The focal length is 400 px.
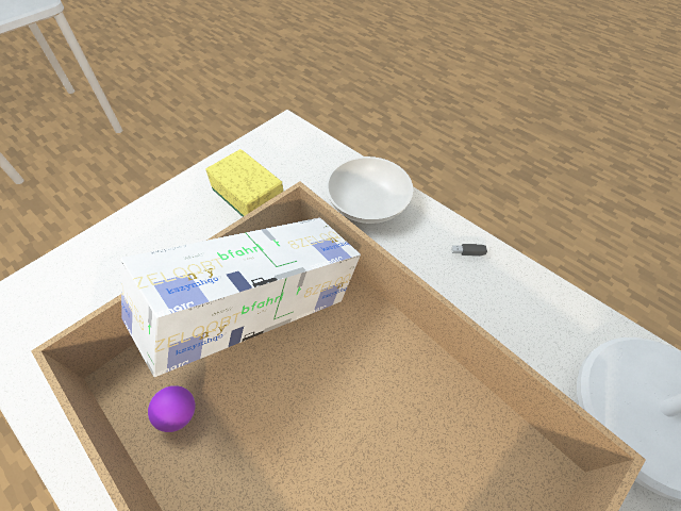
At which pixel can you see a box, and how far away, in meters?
(230, 290), 0.317 meters

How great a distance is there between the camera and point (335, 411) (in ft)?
1.270

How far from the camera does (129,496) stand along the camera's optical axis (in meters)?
0.294

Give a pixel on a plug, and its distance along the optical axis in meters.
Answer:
[469, 249], 0.492 meters

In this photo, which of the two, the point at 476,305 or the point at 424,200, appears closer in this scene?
the point at 476,305

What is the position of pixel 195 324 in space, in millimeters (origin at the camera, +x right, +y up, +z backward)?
(-111, -52, -307)

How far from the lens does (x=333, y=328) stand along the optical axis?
437 millimetres

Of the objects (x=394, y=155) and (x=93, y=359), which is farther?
(x=394, y=155)

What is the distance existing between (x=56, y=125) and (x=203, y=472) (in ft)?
5.672

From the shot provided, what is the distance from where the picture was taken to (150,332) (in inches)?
11.58

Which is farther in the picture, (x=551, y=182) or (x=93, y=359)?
(x=551, y=182)

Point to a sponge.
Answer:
[243,182]

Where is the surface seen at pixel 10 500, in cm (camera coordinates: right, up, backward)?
(-70.6, -52.4, -85.9)

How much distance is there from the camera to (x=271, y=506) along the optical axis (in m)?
0.342

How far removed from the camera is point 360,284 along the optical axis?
1.540ft

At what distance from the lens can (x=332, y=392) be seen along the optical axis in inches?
15.65

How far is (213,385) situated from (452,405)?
23.6 centimetres

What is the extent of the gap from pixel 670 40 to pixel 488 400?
2577mm

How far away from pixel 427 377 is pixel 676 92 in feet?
7.038

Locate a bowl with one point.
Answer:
(369,190)

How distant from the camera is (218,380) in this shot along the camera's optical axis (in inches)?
15.83
